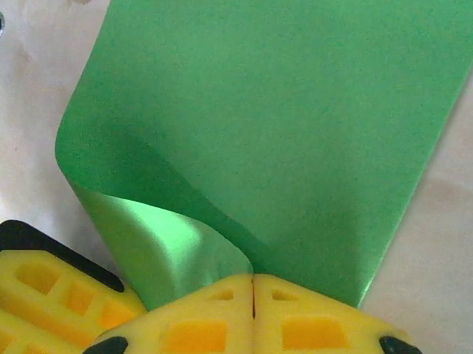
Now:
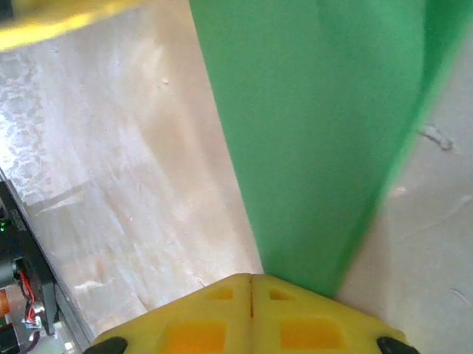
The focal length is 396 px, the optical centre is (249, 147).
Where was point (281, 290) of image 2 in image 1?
on the gripper
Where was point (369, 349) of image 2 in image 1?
on the gripper
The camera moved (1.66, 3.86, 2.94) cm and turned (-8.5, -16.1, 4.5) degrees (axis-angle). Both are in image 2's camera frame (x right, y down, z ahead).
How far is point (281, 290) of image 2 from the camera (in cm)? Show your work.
Same point in image 1: it moves with the camera, so can't triangulate
Depth ≈ 8.2 cm
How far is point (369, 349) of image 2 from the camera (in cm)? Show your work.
Same point in image 1: it moves with the camera, so can't triangulate
Depth ≈ 6.0 cm
